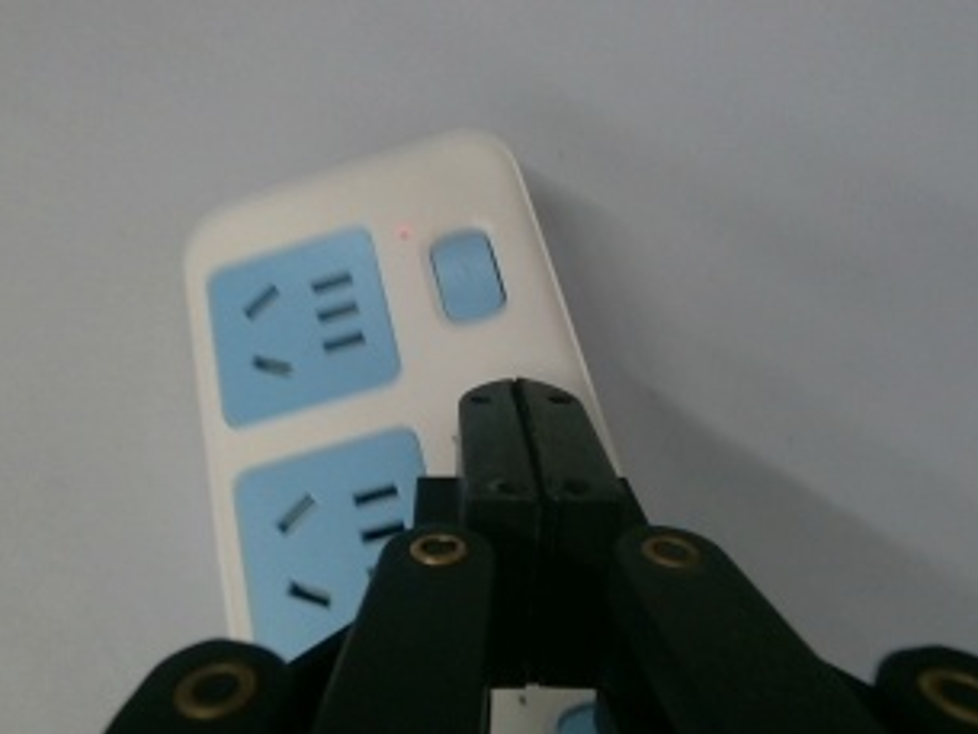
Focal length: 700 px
Not the length, the width: how wide is the small blue-grey rocker switch? No need to be exact.
Answer:
Approximately 1 cm.
For the log: distance between the small blue-grey rocker switch at (469, 277) and the strip at (373, 399)? No need to be exact.
Answer:
Roughly 3 cm in a straight line.
What depth does the camera see the strip at? No need to be exact.
Answer:
About 12 cm.
